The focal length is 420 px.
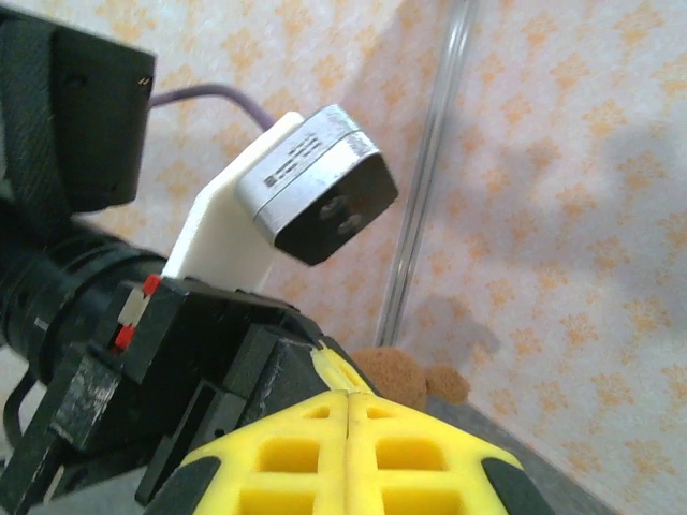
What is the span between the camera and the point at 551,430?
0.682 meters

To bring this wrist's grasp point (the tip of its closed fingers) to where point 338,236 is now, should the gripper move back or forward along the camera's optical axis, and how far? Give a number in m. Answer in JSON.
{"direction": "forward", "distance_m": 0.050}

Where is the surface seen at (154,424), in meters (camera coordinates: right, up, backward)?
(-0.052, -0.046, -0.112)

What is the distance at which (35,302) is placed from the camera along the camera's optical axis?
0.460 ft

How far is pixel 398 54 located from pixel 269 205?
69.9 centimetres

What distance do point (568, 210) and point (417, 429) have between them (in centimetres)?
67.7

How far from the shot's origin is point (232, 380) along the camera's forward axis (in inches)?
4.79

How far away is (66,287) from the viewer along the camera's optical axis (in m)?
0.140

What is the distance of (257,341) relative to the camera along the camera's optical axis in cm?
12.1

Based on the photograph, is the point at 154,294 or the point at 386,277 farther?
the point at 386,277

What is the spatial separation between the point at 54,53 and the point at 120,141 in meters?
0.032

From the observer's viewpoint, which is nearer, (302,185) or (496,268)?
(302,185)

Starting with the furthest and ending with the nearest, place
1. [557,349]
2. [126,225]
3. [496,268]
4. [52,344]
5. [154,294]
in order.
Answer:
[496,268] > [557,349] > [126,225] > [52,344] > [154,294]

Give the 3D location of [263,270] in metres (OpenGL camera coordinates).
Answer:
(-0.031, -0.006, -0.154)

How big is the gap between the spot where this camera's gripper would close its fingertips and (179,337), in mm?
45

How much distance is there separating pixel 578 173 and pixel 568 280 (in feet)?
0.548

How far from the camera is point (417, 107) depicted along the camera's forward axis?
792mm

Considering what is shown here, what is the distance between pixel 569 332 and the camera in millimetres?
658

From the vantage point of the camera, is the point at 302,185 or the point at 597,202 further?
the point at 597,202

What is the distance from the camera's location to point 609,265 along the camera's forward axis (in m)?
0.612

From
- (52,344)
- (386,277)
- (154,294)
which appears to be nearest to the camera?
(154,294)

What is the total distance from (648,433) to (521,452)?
0.615 feet

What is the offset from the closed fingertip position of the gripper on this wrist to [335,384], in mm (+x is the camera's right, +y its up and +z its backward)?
(-4, -2, -25)

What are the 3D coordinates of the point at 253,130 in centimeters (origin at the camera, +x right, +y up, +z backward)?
(-13.8, 18.2, -61.7)

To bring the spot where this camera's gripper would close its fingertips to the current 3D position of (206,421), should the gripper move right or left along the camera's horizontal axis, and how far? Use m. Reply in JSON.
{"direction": "left", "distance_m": 0.042}

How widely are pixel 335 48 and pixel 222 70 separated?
18.8 cm

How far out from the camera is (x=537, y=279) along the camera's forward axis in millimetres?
698
